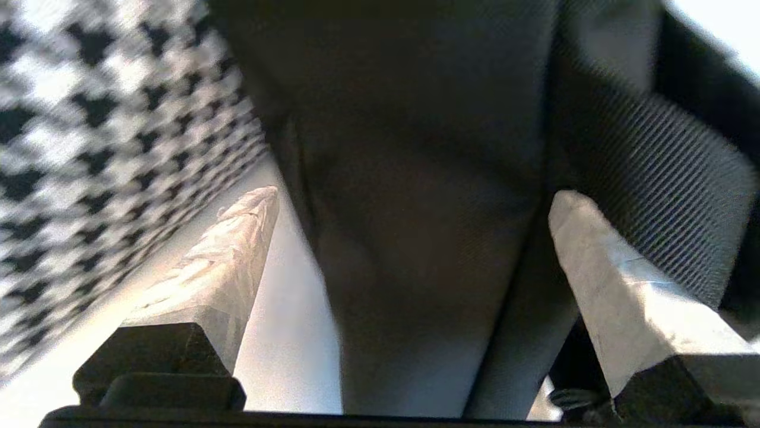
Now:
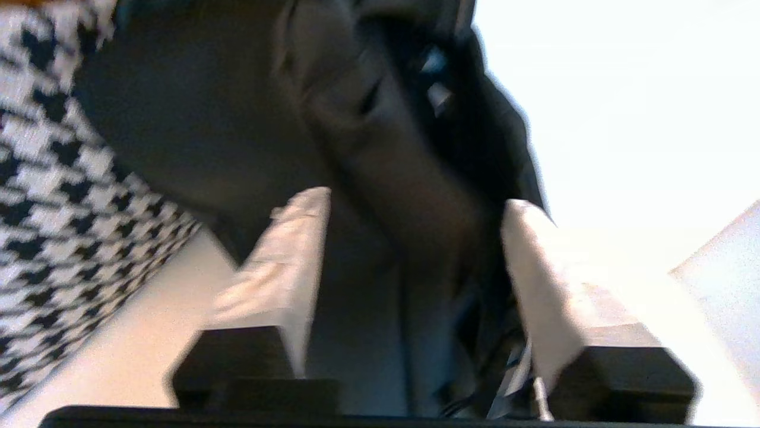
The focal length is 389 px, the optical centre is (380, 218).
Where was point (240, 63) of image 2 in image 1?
out of view
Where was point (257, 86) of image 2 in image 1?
out of view
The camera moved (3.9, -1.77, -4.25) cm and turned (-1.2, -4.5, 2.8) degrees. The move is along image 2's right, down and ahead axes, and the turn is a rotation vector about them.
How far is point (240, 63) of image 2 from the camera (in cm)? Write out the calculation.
Same point in image 1: out of view, so can't triangulate
Estimated depth: about 11.0 cm
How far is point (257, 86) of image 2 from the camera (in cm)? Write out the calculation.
Same point in image 1: out of view, so can't triangulate
Estimated depth: about 11.1 cm
